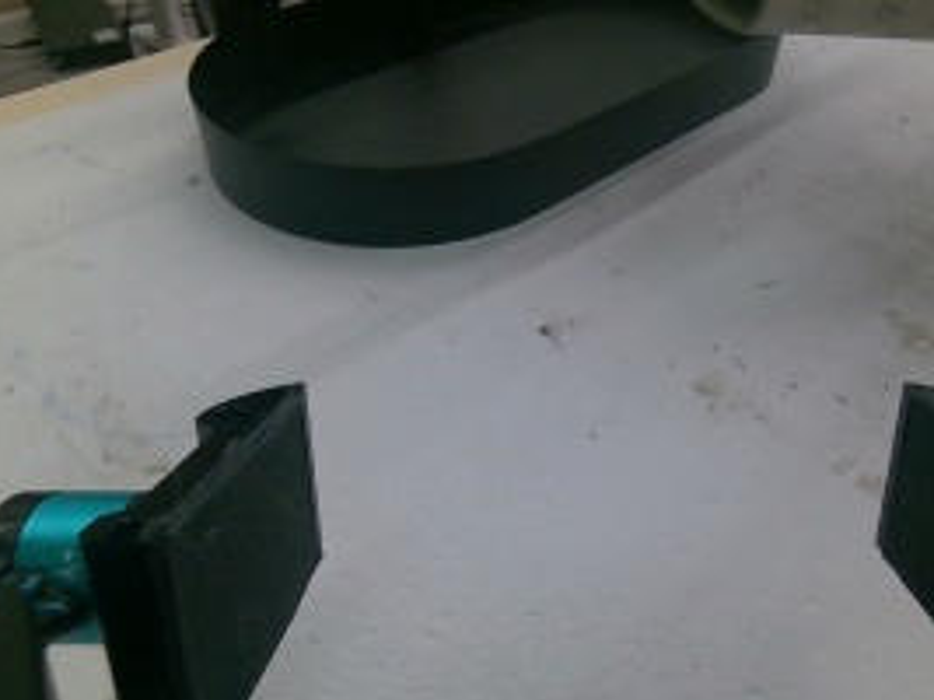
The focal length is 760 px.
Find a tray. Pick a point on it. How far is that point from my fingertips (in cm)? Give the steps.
Where the fingertips would meet: at (596, 470), depth: about 11.4 cm
Tray: at (460, 180), depth: about 25.0 cm
Ahead = object depth - fingertip depth = 25.0 - 11.4 = 13.6 cm
Right of the fingertips: about -3.3 cm
Down from the fingertips: about -8.6 cm
Total distance = sqrt(ahead^2 + right^2 + down^2) = sqrt(13.6^2 + (-3.3)^2 + (-8.6)^2) = 16.4 cm
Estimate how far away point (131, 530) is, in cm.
6.9
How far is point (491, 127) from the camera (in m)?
0.326
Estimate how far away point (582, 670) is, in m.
0.160
